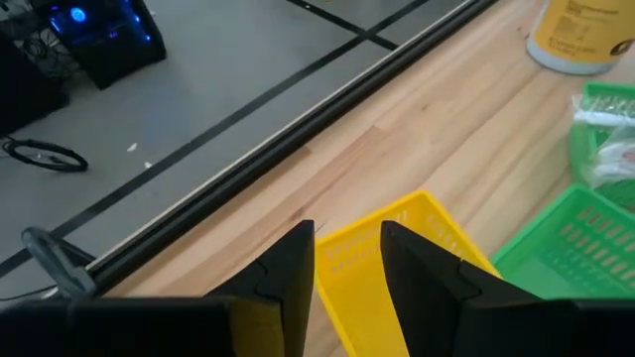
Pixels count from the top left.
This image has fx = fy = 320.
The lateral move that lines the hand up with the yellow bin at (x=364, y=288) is 3 cm right.
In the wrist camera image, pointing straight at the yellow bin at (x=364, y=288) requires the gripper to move down.
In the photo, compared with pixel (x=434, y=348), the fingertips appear higher.
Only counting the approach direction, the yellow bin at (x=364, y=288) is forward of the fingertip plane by 13 cm.
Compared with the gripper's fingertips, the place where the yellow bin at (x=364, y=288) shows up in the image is lower.
